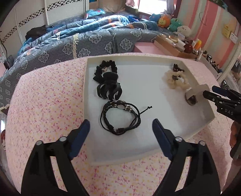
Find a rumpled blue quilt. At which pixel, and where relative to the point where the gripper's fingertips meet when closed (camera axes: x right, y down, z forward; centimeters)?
[103,23], offset (-20.1, -90.4, 71.3)

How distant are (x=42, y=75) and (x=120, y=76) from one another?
25.3 centimetres

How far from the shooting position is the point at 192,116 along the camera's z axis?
0.189 metres

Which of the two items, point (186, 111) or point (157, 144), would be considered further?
point (186, 111)

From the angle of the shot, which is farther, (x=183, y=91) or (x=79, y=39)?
(x=79, y=39)

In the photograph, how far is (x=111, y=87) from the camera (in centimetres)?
17.7

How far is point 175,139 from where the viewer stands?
0.225 feet

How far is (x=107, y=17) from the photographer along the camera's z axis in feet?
2.958

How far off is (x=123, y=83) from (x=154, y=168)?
0.655 ft

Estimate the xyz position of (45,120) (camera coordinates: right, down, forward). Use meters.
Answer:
(-0.164, 0.052, 0.151)

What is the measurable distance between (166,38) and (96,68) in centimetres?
51.7

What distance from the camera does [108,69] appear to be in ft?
0.772

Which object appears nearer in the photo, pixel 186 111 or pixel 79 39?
pixel 186 111

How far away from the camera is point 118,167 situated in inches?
4.91

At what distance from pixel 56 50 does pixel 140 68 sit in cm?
48.9

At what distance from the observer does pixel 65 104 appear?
0.586 feet

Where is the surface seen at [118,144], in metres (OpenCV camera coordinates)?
(-0.005, 0.084, 0.147)

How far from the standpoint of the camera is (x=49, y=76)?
0.716ft
